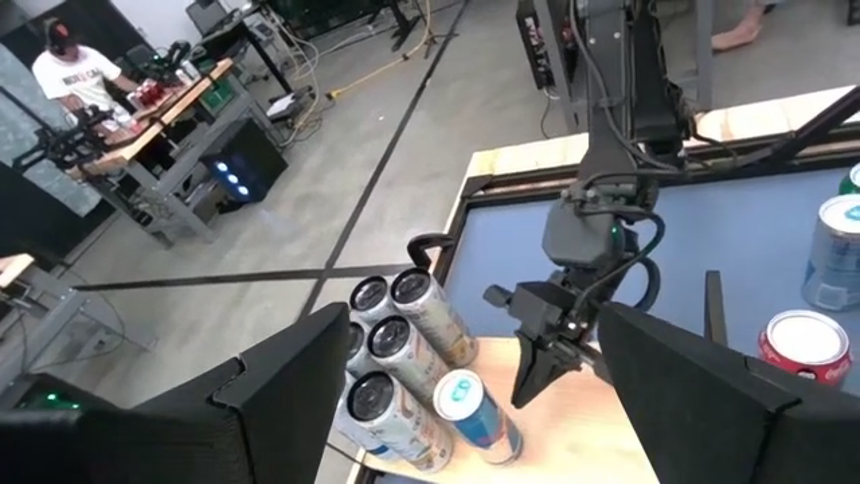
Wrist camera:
In the gripper's own frame, what is the left/right and up/down move toward the red can seen at (804, 344)? I need it in cm. Count right and up as positive.
[31.1, -15.2]

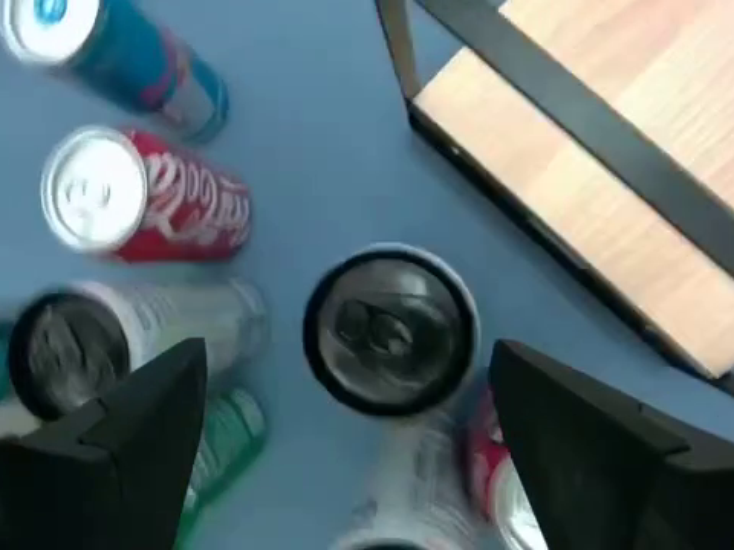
In the gripper's own frame, what is the left/right and up/down move toward the white can seen at (413, 514)? I need it in cm. Use signs: + is right and up.
[2.8, -9.1]

